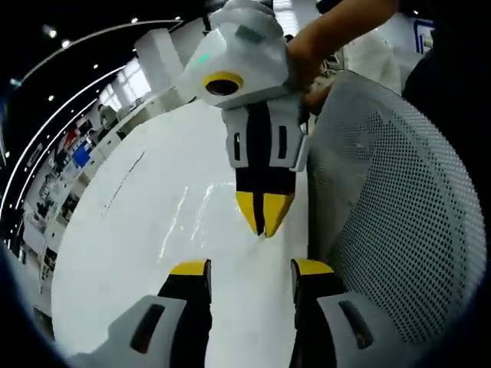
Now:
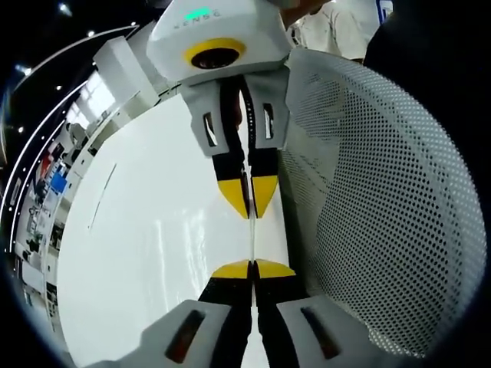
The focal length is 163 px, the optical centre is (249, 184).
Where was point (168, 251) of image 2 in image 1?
[184, 246]
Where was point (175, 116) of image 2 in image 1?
[211, 116]
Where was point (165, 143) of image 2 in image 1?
[198, 141]
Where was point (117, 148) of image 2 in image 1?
[147, 136]
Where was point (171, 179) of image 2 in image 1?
[200, 176]
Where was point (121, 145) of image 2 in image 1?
[152, 134]
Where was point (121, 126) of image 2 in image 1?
[154, 115]
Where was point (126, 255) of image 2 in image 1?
[139, 241]
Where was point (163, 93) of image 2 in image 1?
hidden
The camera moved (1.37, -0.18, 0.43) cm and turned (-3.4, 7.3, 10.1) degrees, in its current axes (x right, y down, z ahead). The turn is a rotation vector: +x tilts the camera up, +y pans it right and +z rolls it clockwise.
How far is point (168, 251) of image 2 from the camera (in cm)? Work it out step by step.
Same point in image 1: (184, 246)
Lens distortion: too large to triangulate
Depth by eye ~ 21.4 cm
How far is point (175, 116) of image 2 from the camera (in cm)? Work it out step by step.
Same point in image 1: (211, 116)
Lens distortion: too large to triangulate
Depth by eye ~ 49.8 cm
